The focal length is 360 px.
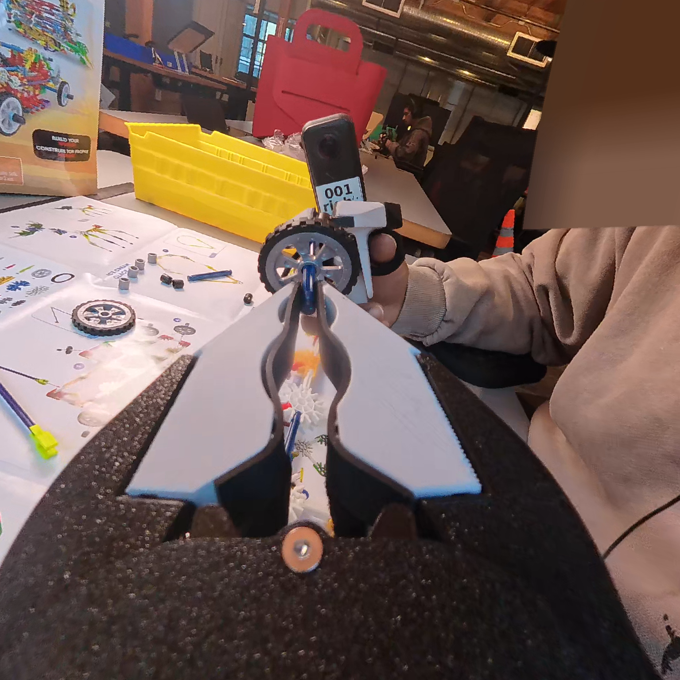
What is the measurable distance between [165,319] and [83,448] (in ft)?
0.881

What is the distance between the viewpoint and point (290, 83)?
916mm

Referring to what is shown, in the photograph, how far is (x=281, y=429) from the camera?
0.251ft

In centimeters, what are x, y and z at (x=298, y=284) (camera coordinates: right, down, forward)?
(-1.6, -2.1, 13.2)

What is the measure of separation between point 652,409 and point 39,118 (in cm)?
63.6

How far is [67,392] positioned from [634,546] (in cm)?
35.0

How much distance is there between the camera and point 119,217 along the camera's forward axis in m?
0.443

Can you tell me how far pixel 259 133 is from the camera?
39.02 inches

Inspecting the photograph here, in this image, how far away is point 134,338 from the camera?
0.913 feet

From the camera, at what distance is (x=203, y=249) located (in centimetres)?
45.0

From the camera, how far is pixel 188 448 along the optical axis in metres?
0.070

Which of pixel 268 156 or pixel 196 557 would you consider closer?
pixel 196 557

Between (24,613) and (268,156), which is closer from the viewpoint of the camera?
(24,613)

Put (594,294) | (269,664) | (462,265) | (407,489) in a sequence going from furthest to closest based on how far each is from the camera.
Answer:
(462,265) → (594,294) → (407,489) → (269,664)

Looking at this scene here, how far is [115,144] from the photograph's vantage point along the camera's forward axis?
70.0 cm

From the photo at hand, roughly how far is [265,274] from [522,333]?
355 millimetres

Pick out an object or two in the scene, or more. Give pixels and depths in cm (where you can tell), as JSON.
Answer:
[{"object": "grey-spoked wheel", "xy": [308, 262], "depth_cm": 14.9}, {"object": "large printed instruction sheet", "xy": [25, 359], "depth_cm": 22.6}, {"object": "yellow-green connector", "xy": [44, 441], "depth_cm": 18.2}, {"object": "spare wheel", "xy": [103, 316], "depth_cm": 27.8}, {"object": "short blue rod", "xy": [308, 290]}]

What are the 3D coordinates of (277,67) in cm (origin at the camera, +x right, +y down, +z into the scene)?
(-16.9, -72.7, 90.4)
